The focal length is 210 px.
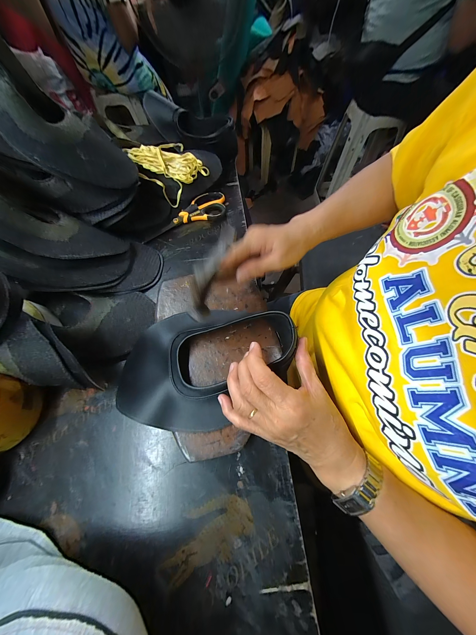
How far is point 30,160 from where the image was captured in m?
0.291

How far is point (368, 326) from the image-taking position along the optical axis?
0.707 ft

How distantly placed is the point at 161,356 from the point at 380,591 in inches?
20.84

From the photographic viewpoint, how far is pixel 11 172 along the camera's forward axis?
28.7 cm

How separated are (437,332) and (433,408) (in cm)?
5.7

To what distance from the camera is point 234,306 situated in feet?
1.103

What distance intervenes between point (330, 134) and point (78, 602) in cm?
207.2

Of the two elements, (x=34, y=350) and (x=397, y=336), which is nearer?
(x=397, y=336)

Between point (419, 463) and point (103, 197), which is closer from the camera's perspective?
point (419, 463)

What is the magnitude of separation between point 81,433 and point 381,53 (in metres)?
1.437

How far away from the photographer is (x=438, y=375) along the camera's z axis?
155mm

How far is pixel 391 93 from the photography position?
0.878 m

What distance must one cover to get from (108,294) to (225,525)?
0.360 meters

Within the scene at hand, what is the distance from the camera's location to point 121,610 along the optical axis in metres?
0.172

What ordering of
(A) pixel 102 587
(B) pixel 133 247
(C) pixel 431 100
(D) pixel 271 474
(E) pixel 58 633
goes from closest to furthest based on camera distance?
(E) pixel 58 633, (A) pixel 102 587, (D) pixel 271 474, (B) pixel 133 247, (C) pixel 431 100

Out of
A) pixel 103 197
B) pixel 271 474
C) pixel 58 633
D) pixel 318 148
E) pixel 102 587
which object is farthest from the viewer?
pixel 318 148

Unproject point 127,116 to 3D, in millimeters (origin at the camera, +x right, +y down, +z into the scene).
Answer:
(-705, -1278, 1341)

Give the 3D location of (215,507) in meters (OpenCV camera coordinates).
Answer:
(-0.026, 0.219, 0.243)

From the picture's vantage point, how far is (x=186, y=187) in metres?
0.452

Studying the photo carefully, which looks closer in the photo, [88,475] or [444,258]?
[444,258]

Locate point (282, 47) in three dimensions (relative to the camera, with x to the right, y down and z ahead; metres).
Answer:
(0.207, -1.259, 0.985)

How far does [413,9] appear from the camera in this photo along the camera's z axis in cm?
67.8

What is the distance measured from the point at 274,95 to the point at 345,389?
1462 mm
